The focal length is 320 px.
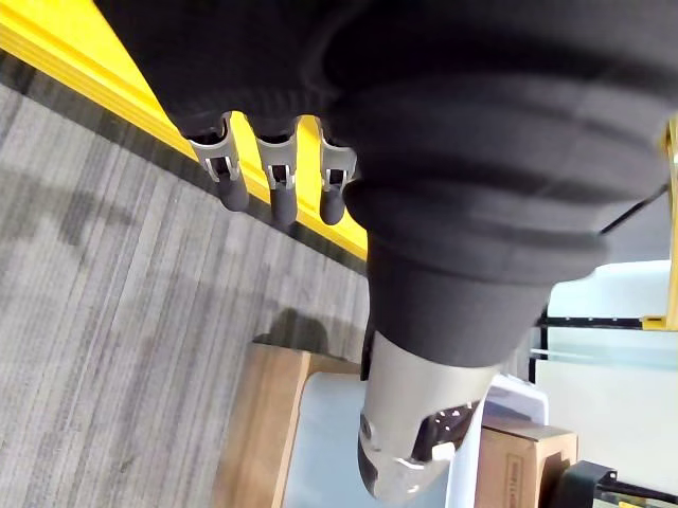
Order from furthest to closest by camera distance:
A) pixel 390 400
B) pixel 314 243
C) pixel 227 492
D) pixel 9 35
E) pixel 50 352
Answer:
pixel 314 243 > pixel 227 492 > pixel 50 352 > pixel 9 35 > pixel 390 400

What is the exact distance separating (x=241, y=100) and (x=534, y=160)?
6.7cm

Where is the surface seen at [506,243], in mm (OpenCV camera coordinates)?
(30, -4, 60)

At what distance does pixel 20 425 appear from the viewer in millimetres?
437

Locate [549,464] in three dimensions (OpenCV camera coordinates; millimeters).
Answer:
(212, 208, 336)

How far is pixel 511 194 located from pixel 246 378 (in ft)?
2.354

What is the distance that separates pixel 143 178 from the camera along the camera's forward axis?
55.7 centimetres

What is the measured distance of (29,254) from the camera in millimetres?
451

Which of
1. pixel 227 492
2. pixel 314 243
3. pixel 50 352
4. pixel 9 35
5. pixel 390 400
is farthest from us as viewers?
pixel 314 243

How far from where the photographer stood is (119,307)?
1.722 ft

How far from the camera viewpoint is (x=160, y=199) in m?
0.575

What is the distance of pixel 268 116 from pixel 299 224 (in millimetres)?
734

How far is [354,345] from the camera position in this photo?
93.8cm

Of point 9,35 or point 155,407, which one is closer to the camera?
point 9,35

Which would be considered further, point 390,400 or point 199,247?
point 199,247

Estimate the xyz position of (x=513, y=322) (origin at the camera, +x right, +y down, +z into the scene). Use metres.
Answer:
(0.038, 0.013, 0.074)

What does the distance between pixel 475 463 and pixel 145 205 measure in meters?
0.613

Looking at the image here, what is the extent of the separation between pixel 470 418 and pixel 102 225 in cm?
60.3

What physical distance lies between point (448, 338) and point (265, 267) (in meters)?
0.689

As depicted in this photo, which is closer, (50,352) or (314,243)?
(50,352)

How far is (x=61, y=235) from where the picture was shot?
0.477 m

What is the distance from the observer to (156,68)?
72 millimetres

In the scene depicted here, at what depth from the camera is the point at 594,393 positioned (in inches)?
80.09
